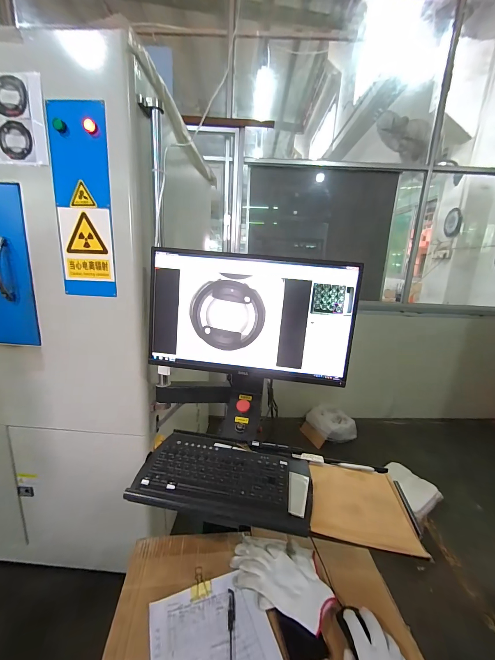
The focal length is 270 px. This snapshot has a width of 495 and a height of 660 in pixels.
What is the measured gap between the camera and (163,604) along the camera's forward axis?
525mm

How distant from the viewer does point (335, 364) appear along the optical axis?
2.324 feet

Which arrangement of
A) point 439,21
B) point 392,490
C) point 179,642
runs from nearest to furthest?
point 179,642 < point 392,490 < point 439,21

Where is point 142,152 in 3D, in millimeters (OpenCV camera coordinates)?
(-288, -489, 737)

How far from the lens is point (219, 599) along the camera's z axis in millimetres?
538

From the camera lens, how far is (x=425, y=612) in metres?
1.102

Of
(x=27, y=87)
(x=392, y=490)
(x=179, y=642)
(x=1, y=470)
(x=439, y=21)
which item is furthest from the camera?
(x=439, y=21)

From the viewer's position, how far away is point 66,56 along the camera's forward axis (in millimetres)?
648

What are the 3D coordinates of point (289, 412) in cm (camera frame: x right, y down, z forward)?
(35.1, 68.9, 222.9)

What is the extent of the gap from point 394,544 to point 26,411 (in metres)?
1.152

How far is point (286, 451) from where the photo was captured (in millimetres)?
697

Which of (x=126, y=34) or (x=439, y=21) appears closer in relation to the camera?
(x=126, y=34)

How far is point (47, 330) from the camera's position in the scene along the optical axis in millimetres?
848

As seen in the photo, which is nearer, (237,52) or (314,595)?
(314,595)

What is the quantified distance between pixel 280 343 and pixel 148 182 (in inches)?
23.25

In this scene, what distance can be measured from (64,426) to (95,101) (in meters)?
1.031

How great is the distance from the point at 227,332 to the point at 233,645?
609 millimetres

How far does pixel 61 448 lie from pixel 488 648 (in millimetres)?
1698

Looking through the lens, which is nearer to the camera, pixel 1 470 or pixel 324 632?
pixel 324 632

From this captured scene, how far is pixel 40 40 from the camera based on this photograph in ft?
2.121

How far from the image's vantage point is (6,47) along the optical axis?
2.229 ft

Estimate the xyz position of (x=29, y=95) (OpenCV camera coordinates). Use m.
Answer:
(-0.555, -0.597, 0.682)

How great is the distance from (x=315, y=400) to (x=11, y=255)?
6.370ft
